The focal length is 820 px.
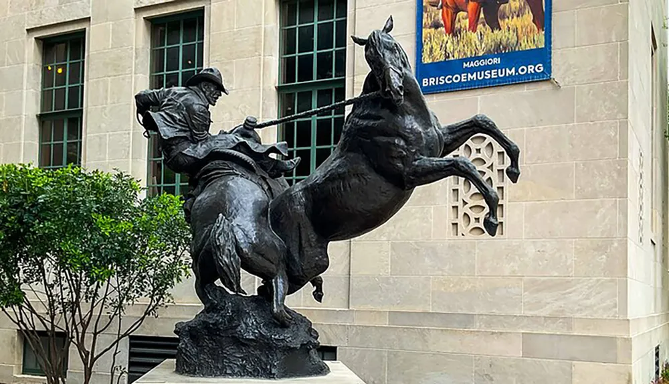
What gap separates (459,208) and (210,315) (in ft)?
23.2

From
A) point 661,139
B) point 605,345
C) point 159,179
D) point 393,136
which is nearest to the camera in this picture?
point 393,136

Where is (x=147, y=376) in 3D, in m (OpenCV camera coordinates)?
(-1.38, 1.37, 6.11)

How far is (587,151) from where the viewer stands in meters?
11.7

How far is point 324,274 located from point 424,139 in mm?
8016

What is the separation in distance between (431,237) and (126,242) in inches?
179

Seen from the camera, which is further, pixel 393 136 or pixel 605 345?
pixel 605 345

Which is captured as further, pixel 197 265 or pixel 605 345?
pixel 605 345

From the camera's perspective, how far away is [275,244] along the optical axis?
245 inches

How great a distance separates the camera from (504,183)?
1228 cm

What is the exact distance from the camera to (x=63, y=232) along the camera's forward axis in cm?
1152

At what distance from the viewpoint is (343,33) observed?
1430cm

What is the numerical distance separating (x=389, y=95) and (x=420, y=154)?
1.54ft

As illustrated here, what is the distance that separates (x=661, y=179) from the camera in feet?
61.2

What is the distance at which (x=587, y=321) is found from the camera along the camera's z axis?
11.5 m

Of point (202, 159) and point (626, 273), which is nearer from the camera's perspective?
point (202, 159)

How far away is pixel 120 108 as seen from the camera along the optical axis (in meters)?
16.1

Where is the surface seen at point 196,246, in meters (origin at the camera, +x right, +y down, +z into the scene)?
(-1.06, 0.42, 6.33)

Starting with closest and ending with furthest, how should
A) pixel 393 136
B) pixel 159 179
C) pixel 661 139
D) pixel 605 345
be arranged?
pixel 393 136 → pixel 605 345 → pixel 159 179 → pixel 661 139

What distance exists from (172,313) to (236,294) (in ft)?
29.3

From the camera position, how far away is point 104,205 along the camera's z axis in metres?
11.7

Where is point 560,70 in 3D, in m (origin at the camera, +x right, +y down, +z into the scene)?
(3.29, -1.78, 12.03)

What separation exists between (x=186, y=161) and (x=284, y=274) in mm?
1252
